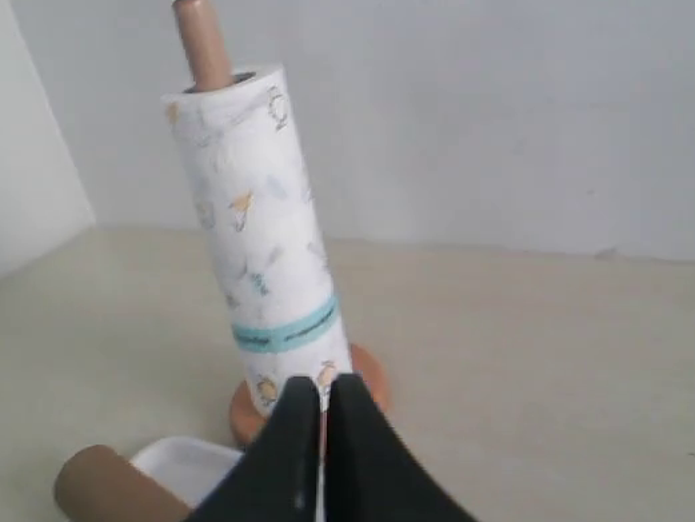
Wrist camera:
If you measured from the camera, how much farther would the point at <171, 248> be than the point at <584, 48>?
About 15.5 inches.
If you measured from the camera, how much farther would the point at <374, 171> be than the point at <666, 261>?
About 4.9 inches.
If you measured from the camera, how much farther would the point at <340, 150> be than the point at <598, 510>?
About 14.1 inches.
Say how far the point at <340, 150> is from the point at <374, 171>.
About 1.9 inches.
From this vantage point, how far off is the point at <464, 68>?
About 24.7 inches.
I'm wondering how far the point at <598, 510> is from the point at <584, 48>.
About 14.5 inches.
